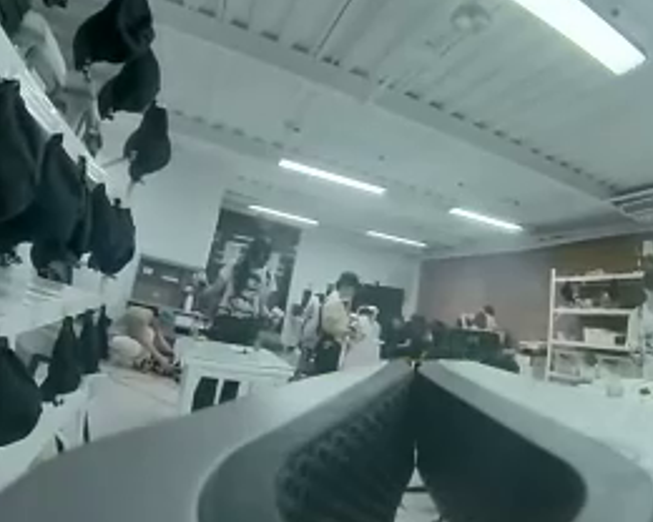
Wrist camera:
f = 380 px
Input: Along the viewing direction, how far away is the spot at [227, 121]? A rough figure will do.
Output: About 396 cm.
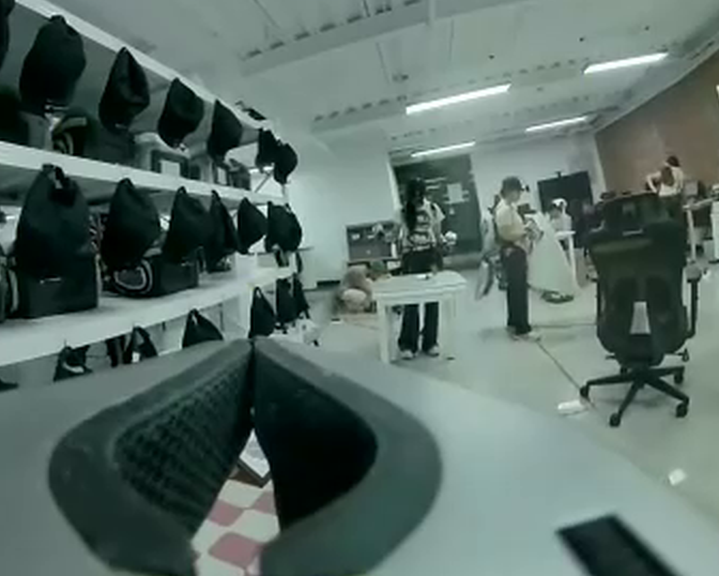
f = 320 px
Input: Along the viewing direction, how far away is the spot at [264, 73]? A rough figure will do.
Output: About 230 cm.
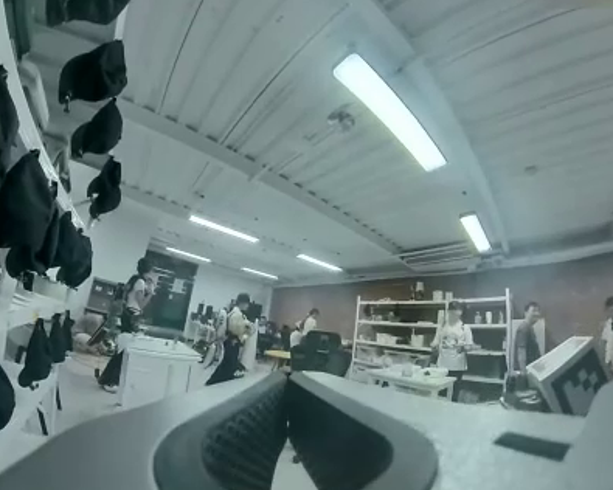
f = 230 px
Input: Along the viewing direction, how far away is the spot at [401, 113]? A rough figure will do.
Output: About 140 cm.
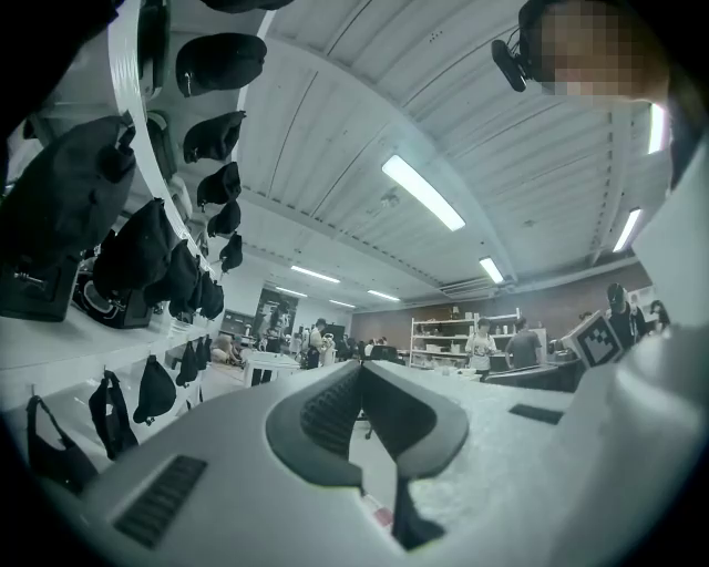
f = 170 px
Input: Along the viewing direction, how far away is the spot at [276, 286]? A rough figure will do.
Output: About 411 cm.
